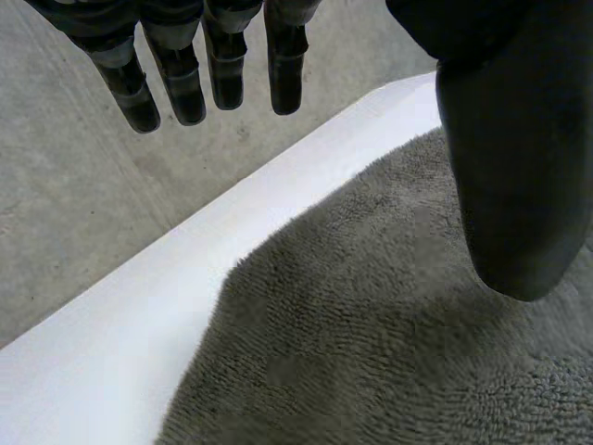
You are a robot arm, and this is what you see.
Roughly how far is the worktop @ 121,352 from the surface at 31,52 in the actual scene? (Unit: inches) 15.6 in.
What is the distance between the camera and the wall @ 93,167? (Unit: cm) 51.1 cm.
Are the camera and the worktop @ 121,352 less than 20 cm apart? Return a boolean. False
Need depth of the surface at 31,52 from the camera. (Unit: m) 0.456 m.
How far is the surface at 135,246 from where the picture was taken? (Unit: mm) 557 mm.
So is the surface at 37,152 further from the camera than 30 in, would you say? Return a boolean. False
